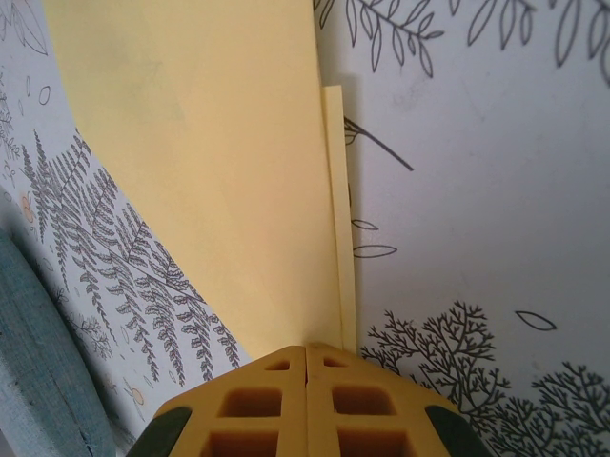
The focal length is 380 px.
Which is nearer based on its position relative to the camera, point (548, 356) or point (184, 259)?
point (548, 356)

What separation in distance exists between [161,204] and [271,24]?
6.5cm

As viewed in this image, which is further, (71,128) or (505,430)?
(71,128)

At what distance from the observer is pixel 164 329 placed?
0.14 meters

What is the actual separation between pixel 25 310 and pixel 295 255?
17.1cm

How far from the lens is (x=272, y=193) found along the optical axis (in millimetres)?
85

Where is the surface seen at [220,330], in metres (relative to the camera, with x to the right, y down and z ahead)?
(-0.026, 0.032, 0.115)

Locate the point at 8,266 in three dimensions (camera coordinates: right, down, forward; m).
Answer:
(-0.151, 0.019, 0.188)

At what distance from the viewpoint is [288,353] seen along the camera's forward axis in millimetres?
85

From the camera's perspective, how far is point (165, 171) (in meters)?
0.11

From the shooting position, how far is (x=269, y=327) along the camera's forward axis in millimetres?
99

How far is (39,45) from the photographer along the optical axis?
0.13 metres

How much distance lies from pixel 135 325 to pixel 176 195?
0.07 metres

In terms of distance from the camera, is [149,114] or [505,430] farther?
[149,114]

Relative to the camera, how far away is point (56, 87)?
5.26 inches

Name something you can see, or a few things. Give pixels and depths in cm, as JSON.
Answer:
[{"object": "sheet", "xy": [192, 143], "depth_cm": 9.6}]

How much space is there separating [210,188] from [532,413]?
0.274ft

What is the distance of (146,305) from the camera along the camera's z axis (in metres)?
0.14
